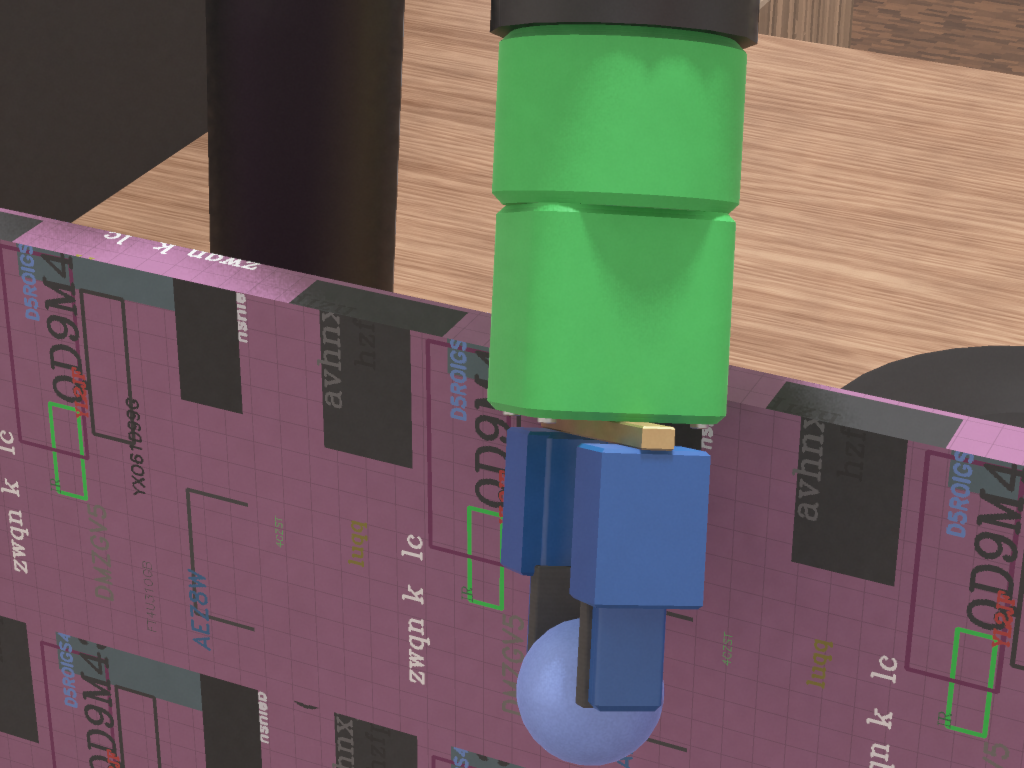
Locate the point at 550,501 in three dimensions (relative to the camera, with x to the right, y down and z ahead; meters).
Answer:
(0.011, 0.033, 0.680)

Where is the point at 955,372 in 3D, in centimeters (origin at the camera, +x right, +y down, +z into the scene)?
(24.9, -0.6, 137.6)

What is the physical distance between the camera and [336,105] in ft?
2.831

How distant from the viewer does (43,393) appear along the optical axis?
797 millimetres

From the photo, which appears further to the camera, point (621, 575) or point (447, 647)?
point (447, 647)

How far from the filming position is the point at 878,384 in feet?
4.457

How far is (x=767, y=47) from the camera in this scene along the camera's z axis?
186.5cm

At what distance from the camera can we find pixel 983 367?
1380 mm

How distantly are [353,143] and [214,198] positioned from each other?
66mm

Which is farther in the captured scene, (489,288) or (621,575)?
(489,288)

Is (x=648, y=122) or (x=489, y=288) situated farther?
(x=489, y=288)

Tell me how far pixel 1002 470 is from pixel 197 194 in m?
1.031

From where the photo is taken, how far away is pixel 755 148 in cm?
169.2

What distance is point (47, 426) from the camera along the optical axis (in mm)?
803

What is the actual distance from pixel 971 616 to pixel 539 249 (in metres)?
0.164

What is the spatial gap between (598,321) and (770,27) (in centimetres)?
251.4

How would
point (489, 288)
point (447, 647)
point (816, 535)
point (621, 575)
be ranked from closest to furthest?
1. point (621, 575)
2. point (816, 535)
3. point (447, 647)
4. point (489, 288)

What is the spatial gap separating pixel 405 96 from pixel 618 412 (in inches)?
45.90

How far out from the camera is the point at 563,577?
680 millimetres

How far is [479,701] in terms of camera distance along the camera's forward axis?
77.4cm

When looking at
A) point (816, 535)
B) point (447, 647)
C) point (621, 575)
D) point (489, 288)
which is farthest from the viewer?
point (489, 288)

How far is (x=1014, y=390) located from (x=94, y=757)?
0.673 m

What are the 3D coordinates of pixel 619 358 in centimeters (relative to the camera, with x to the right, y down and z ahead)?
(2.8, -0.7, 63.2)
